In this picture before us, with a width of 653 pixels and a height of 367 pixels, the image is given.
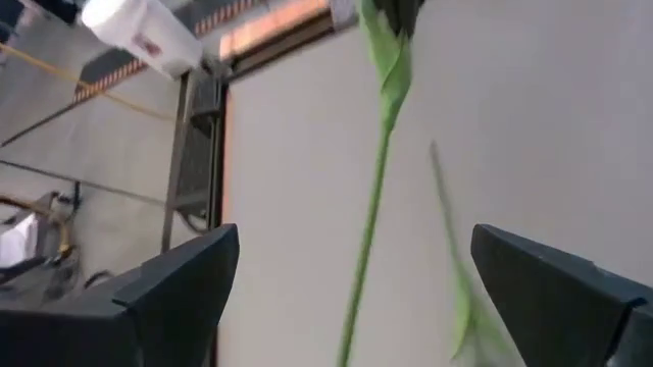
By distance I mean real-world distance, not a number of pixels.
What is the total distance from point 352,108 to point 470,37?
0.213 m

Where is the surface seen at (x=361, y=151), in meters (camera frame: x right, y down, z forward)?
(0.051, -0.056, 0.522)

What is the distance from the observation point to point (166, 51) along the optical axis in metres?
2.308

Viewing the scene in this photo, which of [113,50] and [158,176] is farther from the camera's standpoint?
[113,50]

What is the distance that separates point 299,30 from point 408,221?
0.475m

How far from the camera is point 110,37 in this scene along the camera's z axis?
6.948 ft

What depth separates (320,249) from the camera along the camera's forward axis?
49.1 cm

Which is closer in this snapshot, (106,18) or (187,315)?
(187,315)

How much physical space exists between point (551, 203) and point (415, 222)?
0.159 meters

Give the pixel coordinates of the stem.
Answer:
[372,213]

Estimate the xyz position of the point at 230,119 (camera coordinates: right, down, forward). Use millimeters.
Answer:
(-206, -140, 687)

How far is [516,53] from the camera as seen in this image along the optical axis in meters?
0.470

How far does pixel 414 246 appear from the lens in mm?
433

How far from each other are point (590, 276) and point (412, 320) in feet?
1.199

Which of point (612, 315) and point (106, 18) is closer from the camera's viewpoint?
point (612, 315)

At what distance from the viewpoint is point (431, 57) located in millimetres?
529

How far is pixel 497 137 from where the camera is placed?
0.439m

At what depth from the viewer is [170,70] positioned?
2.487m
